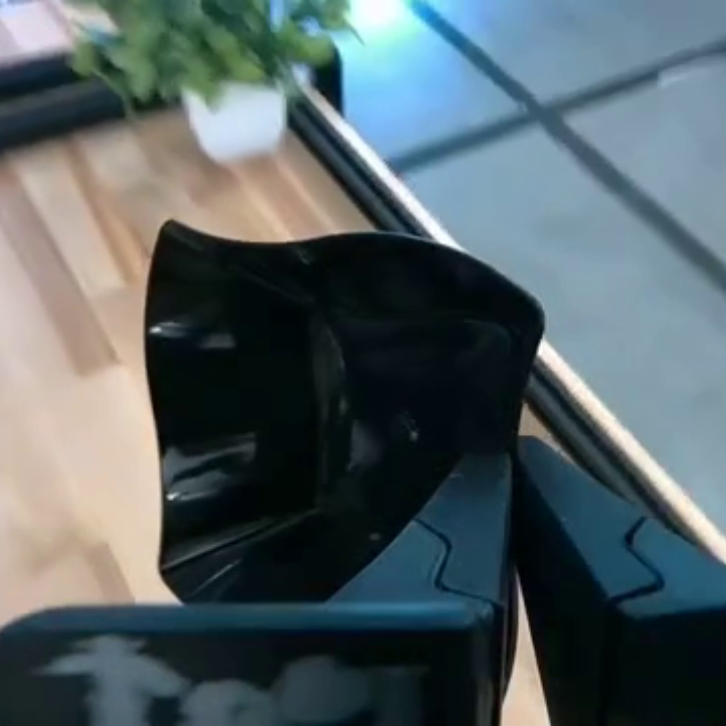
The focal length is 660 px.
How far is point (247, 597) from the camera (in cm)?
14.3
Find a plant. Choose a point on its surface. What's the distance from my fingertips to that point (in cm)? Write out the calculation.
Where the fingertips would meet: at (524, 469), depth: about 10.9 cm
Plant: at (174, 47), depth: about 37.8 cm
Forward = object depth - fingertip depth = 37.8 - 10.9 = 26.9 cm
Right of the fingertips: about -17.6 cm
Down from the fingertips: about -19.8 cm
Total distance = sqrt(forward^2 + right^2 + down^2) = sqrt(26.9^2 + (-17.6)^2 + (-19.8)^2) = 37.8 cm
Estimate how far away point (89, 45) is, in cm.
41.7
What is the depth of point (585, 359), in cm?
148.9
